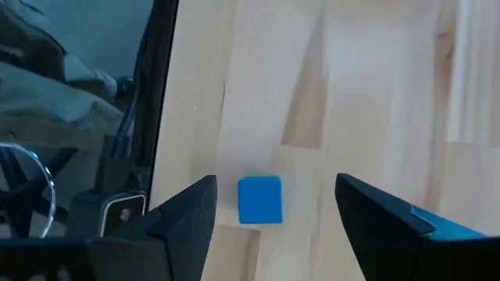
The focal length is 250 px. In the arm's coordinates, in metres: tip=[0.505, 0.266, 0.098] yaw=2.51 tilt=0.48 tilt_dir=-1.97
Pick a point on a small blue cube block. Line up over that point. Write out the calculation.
Small blue cube block: at (259, 188)
Going straight down, the gripper lands at: (282, 175)
Offset right in the picture ≈ -0.015 m
Offset up in the picture ≈ -0.008 m
Picture right, in the arm's axes = (cos(yaw), sin(yaw)) = (cos(2.51), sin(2.51)) = (-0.807, 0.590)
Picture up, in the arm's axes = (-sin(yaw), cos(yaw)) = (-0.590, -0.807)
Move = offset right × picture right + offset up × picture up = -0.015 × (-0.807, 0.590) + (-0.008) × (-0.590, -0.807) = (0.017, -0.002) m
Goal = tip + move = (0.505, 0.266) + (0.017, -0.002) = (0.522, 0.264) m
Distance to move = √(0.017² + (-0.002)²) = 0.017 m
Lined up to begin with (within 0.02 m)? 0.017 < 0.02, so yes
